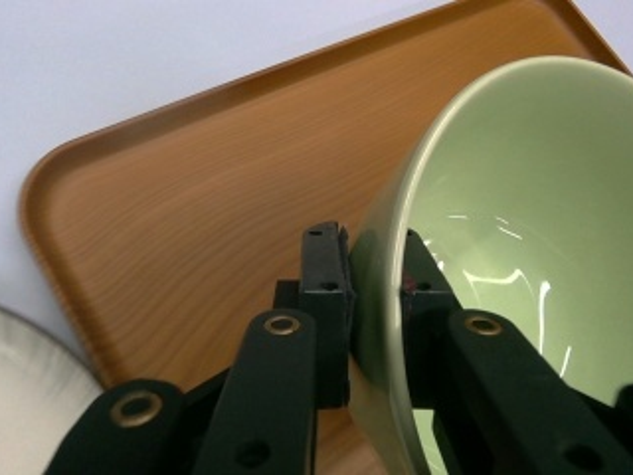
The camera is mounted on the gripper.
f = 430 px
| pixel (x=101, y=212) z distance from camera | 18.5cm. |
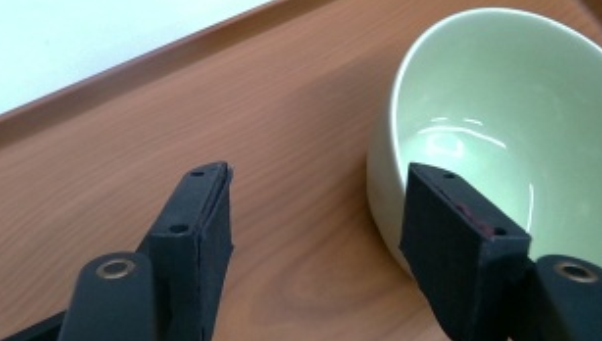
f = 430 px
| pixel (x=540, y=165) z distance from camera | 20.5cm. |
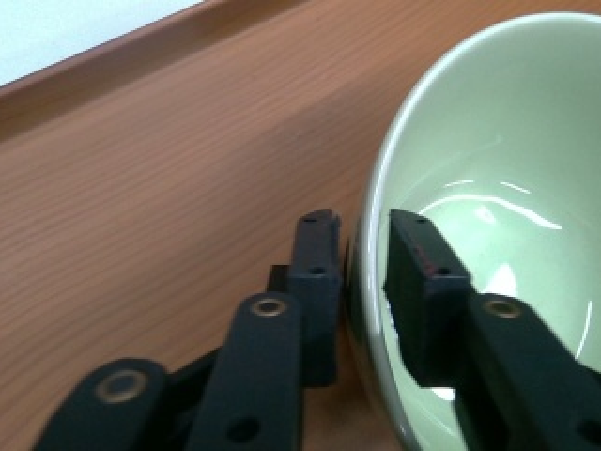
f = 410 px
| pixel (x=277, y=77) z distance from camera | 14.1cm. |
